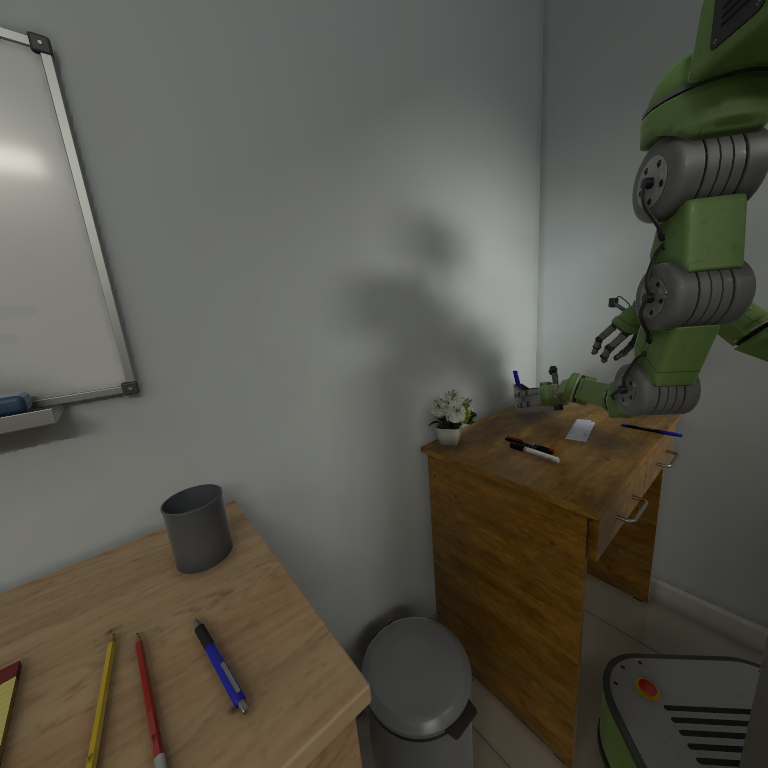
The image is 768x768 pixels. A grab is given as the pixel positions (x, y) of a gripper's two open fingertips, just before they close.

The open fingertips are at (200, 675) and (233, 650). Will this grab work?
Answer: Yes

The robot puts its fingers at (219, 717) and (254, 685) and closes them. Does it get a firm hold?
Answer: No

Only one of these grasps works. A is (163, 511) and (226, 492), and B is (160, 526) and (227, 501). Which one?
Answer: B

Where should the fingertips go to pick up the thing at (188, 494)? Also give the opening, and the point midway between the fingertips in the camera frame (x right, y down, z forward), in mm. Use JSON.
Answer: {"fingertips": [[160, 529], [229, 504]], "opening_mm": 90, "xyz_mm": [-279, 197, 486]}

